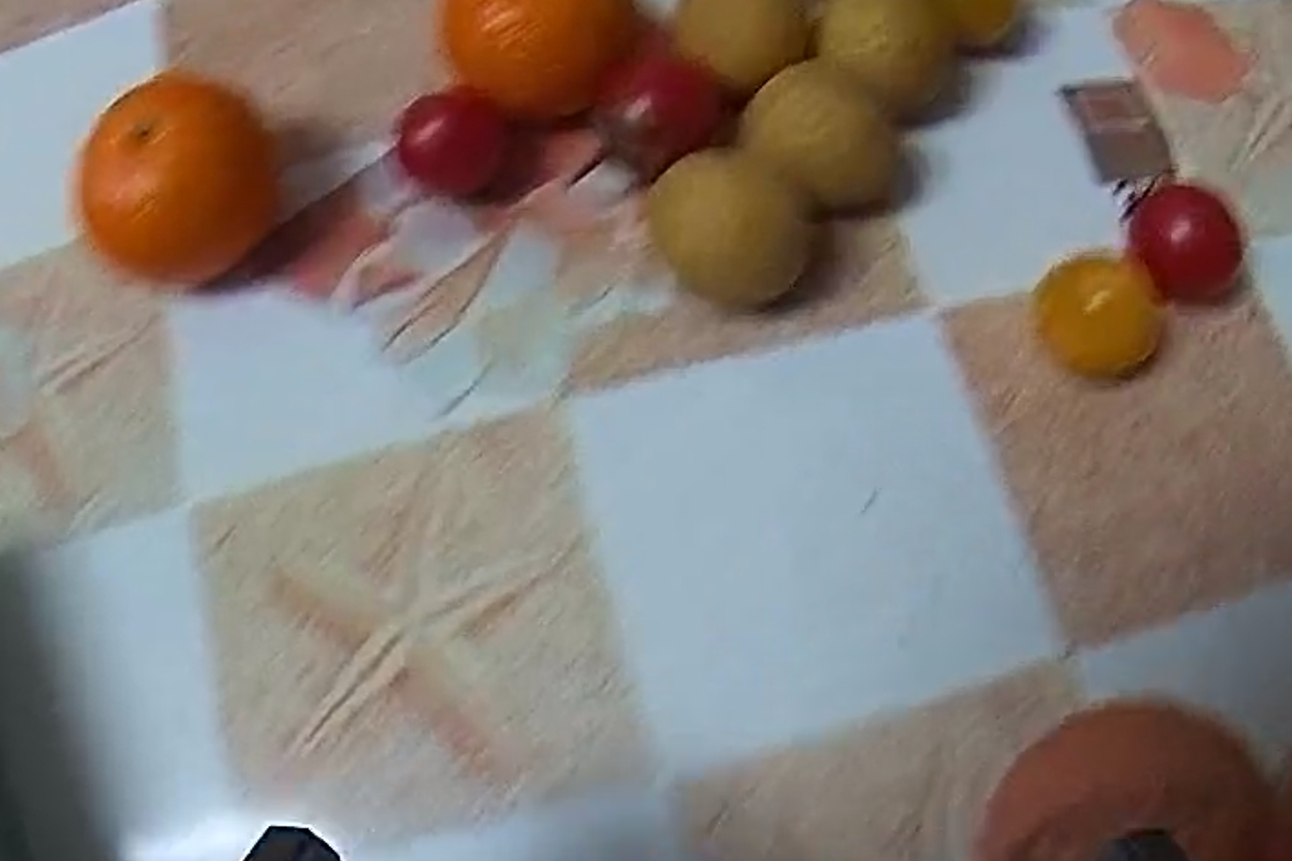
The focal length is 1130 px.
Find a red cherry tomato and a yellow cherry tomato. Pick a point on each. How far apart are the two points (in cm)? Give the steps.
Red cherry tomato: pixel (1185, 233), depth ≈ 17.9 cm
Yellow cherry tomato: pixel (1093, 308), depth ≈ 17.5 cm
Offset in the image plane ≈ 2.5 cm
Depth offset = 17.9 - 17.5 = 0.4 cm
Distance = √(offset in the image plane² + depth offset²) = √(2.5² + 0.4²) = 2.5 cm
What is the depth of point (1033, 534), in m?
0.179
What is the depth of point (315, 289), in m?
0.189
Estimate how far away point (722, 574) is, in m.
0.176
